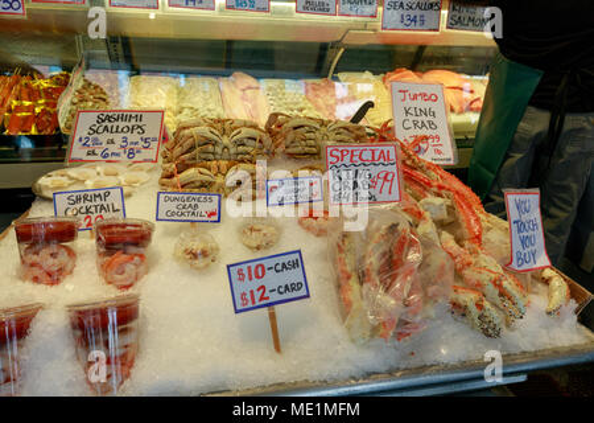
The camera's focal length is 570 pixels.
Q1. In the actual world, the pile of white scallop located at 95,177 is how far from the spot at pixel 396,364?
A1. ~0.99 metres

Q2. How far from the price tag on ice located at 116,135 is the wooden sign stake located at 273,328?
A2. ~0.77 metres

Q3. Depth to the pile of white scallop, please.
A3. ~1.62 metres

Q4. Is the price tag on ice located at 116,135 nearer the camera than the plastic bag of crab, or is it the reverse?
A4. the plastic bag of crab

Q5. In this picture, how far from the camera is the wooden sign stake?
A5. ~1.13 metres

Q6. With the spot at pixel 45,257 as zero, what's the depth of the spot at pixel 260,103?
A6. ~0.99 metres

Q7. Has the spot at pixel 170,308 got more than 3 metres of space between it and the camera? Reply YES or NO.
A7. NO

